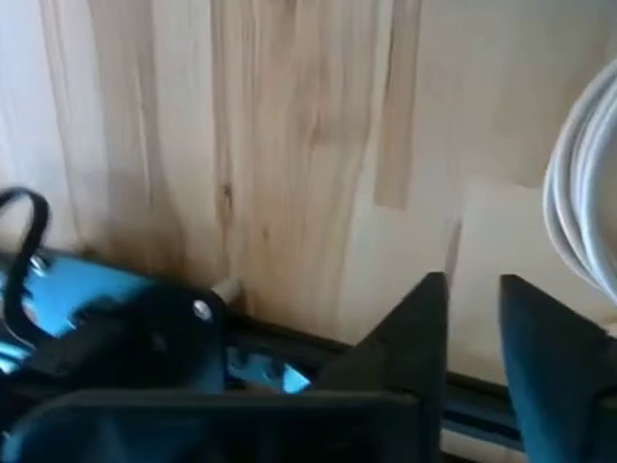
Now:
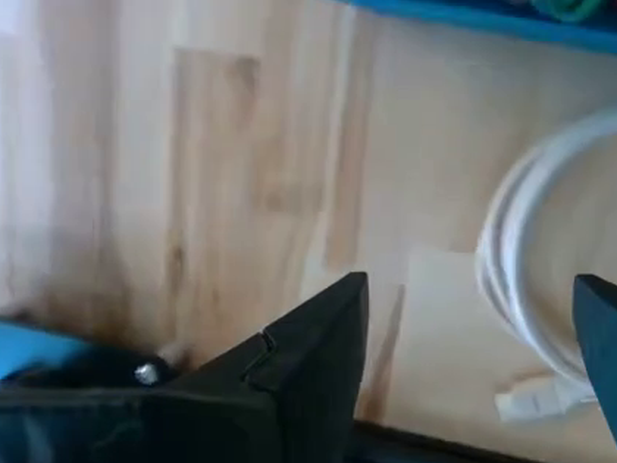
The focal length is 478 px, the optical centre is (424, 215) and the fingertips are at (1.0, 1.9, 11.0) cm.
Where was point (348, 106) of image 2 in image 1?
[397, 22]
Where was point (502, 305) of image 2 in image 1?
[572, 246]
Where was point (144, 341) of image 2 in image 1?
[201, 278]
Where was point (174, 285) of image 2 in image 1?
[224, 223]
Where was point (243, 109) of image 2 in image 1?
[283, 30]
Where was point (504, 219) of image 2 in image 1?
[577, 150]
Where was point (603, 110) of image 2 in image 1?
out of view
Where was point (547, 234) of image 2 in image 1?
out of view
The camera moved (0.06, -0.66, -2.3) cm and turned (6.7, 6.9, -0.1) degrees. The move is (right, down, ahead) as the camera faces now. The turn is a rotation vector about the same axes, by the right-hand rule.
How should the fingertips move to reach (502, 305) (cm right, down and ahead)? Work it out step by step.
In image 1: (572, 246)
Lens distortion: small
Corrected for the turn = (572, 246) rotated by (-6.7, -6.9, 0.1) degrees = (512, 301)
Shift in x = 512 − 502 = 10 px
Pixels from centre = 512 − 424 = 88 px
Depth = (focal length × move right − pixels from centre × move ahead) ÷ shift = (478 × 0.06 − 88 × (-2.3)) ÷ 10 = (28.68 − (-202.4)) ÷ 10 = 231.08 ÷ 10 = 23.1 cm
Right of the camera = (x − centre x) × depth ÷ focal length = (502 − 424) × 23.1 ÷ 478 = 3.8 cm
Down from the camera = (y − centre y) × depth ÷ focal length = (305 − 215) × 23.1 ÷ 478 = 4.3 cm
Offset = (right, down, depth) − fingertips = (3.8, 4.3, 23.1) − (1.0, 1.9, 11.0) = (2.8, 2.4, 12.1) cm
Between the fingers? no
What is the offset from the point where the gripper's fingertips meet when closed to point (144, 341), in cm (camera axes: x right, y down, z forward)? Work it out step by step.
In image 1: (201, 278)
Lens distortion: small
Corrected for the turn = (201, 278) rotated by (-6.7, -6.9, 0.1) degrees = (120, 342)
Shift in x = 120 − 144 = -24 px
Pixels from centre = 120 − 424 = -304 px
Depth = (focal length × move right − pixels from centre × move ahead) ÷ shift = (478 × 0.06 − (-304) × (-2.3)) ÷ (-24) = (28.68 − 699.2) ÷ (-24) = -670.52 ÷ (-24) = 27.9 cm
Right of the camera ≈ -16.5 cm
Down from the camera ≈ 7.5 cm
Offset = (right, down, depth) − fingertips = (-16.5, 7.5, 27.9) − (1.0, 1.9, 11.0) = (-17.5, 5.6, 16.9) cm
Between the fingers? no
